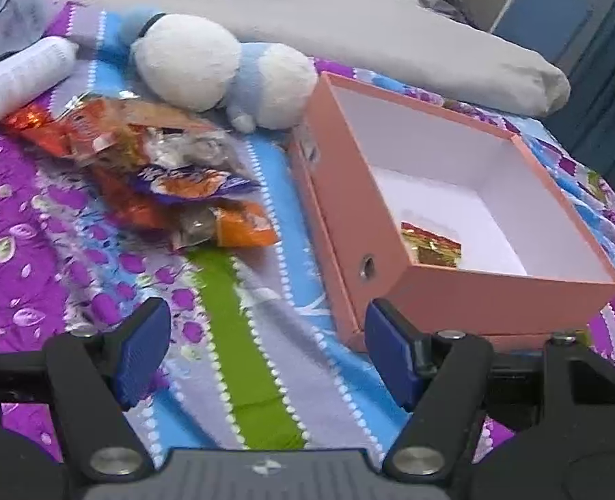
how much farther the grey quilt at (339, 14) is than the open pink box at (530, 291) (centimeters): 47.7
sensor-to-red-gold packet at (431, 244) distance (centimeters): 62.9
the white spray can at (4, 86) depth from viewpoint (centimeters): 44.0
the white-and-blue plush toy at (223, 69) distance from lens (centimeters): 57.7
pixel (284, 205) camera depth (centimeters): 56.8
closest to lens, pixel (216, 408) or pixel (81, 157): pixel (216, 408)
